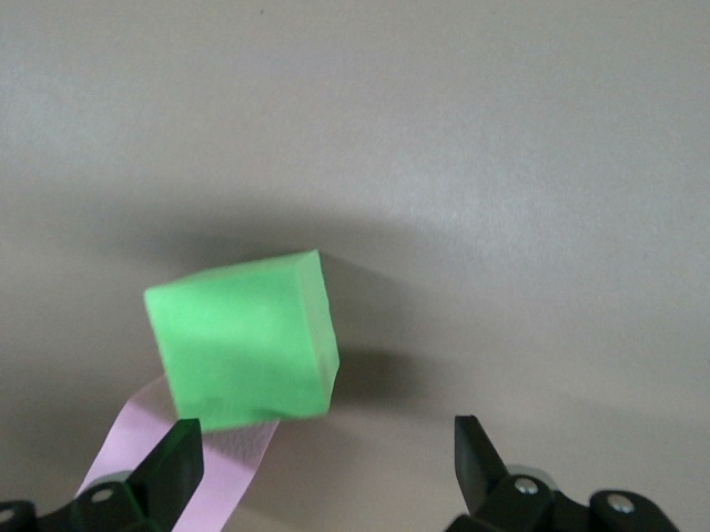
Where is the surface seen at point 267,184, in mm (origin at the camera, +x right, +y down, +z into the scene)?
(-44, -41, 211)

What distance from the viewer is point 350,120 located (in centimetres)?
20.6

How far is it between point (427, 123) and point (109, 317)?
189 mm

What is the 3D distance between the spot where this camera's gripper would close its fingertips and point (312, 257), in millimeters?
72

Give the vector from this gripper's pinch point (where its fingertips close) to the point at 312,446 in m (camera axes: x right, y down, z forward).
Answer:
(-0.013, 0.034, 0.060)

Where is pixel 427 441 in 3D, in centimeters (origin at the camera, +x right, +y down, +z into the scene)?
(3.6, 9.0, 22.0)

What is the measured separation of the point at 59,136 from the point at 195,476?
180mm

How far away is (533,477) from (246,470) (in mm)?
113

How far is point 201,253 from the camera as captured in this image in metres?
0.216

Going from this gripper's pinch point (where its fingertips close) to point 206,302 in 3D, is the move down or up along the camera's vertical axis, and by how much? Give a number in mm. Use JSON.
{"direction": "up", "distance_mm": 48}

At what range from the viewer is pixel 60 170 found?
0.215 meters

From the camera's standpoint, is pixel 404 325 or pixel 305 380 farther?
pixel 404 325

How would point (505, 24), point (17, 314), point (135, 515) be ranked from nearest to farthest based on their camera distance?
point (135, 515) < point (505, 24) < point (17, 314)

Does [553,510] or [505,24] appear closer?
[553,510]

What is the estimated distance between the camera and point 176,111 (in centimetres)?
20.9

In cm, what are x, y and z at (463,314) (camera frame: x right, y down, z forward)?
(5.2, 2.3, 21.3)

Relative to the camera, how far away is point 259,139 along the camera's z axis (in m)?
0.209

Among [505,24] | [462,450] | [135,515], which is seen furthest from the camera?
[505,24]

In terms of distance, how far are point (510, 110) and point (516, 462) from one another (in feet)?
0.579

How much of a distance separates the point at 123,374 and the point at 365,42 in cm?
20.7

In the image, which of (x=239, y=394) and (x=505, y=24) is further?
(x=505, y=24)

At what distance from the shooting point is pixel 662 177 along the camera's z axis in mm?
202

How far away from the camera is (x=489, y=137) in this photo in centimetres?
20.4

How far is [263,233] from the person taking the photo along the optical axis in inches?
8.40

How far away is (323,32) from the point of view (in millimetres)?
203

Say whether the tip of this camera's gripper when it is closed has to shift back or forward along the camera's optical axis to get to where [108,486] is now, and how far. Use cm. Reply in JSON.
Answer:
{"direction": "back", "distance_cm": 5.8}

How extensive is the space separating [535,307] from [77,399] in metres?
0.243
